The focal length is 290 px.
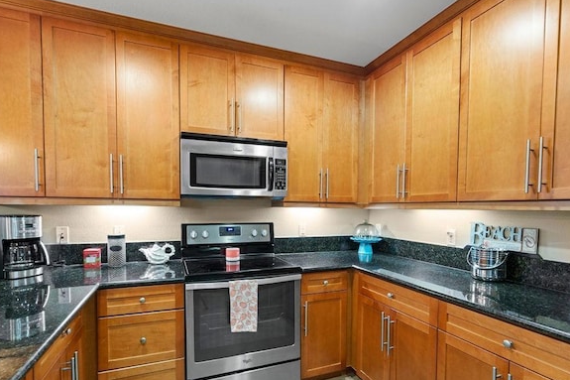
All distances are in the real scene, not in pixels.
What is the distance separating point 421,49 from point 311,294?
187 cm

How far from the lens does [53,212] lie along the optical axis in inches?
82.6

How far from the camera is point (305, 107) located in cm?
243

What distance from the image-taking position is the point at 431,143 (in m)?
1.92

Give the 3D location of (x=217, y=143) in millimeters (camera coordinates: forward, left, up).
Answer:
(2123, 482, 332)

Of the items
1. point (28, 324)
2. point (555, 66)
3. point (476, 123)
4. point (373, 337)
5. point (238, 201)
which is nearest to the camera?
point (28, 324)

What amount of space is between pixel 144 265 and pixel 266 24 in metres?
1.87

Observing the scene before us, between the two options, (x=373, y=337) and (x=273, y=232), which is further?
(x=273, y=232)

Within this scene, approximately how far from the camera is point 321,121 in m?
2.48

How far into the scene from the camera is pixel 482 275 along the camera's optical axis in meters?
1.69

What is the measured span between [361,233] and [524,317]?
1519 mm

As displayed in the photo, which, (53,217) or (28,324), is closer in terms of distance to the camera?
(28,324)

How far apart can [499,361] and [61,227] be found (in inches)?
106

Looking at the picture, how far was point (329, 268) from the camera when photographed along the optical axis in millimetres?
2162

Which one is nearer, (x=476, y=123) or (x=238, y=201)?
(x=476, y=123)

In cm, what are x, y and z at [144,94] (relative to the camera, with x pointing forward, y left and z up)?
(202, 95, 64)

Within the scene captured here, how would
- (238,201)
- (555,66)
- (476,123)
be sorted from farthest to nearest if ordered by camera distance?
(238,201)
(476,123)
(555,66)

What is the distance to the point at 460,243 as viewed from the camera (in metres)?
2.06

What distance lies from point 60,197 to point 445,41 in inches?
102

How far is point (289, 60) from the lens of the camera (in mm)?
2373

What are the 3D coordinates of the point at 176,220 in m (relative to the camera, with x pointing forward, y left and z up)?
(2.37, 0.87, -0.25)

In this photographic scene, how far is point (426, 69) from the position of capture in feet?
6.48

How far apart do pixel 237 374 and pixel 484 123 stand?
6.95 feet
